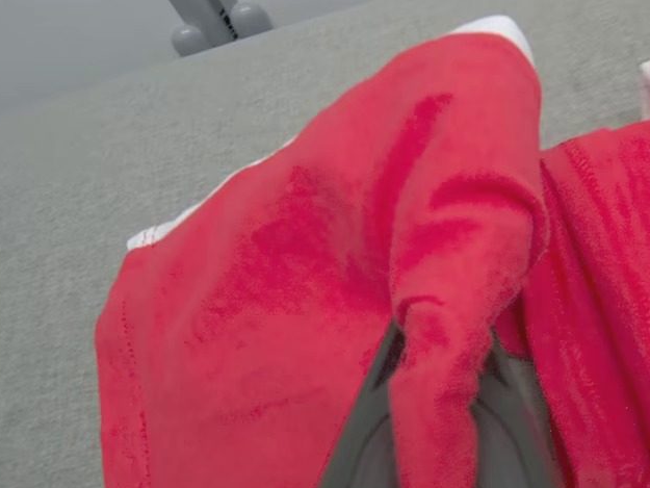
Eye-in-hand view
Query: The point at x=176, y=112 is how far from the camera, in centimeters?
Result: 34.2 cm.
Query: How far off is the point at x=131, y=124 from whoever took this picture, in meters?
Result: 0.354 m.
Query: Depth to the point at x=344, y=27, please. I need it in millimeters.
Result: 334 mm.
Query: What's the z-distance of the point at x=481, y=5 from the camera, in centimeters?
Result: 29.8 cm.
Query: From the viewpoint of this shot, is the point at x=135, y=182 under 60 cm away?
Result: Yep.
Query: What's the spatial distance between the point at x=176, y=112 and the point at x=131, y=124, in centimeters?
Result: 3.3 cm.
